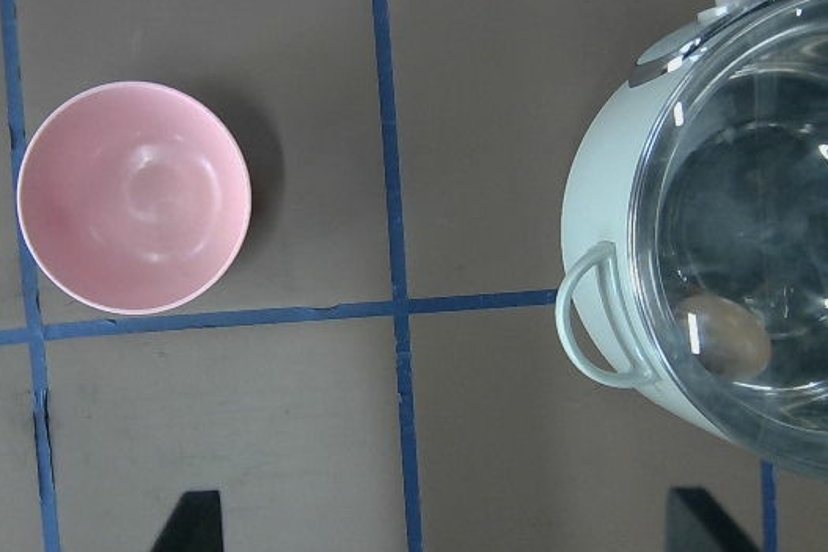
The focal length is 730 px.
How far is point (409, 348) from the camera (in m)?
0.481
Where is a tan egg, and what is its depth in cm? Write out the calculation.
Pixel: (726, 335)
Edge pixels: (696, 296), (755, 375)
Size in pixels = sqrt((755 - 696)**2 + (375 - 296)**2) = 99 px
Physical size ~ 5.5 cm
Distance from the camera = focal length * physical size / size in pixels = 730 * 5.5 / 99 = 40.6 cm
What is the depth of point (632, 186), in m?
0.359
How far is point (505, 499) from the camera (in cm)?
48.5
